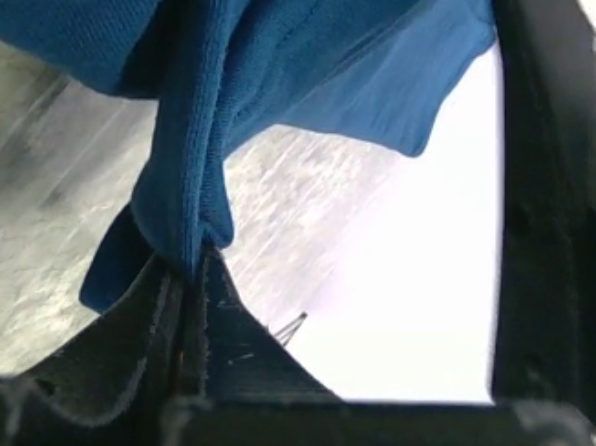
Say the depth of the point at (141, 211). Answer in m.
0.14
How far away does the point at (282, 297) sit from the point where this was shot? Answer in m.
0.64
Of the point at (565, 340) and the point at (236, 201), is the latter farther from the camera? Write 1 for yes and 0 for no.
1
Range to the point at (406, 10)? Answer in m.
0.17
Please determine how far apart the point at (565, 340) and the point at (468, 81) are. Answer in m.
0.74
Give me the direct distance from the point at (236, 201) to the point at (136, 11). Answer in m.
0.19
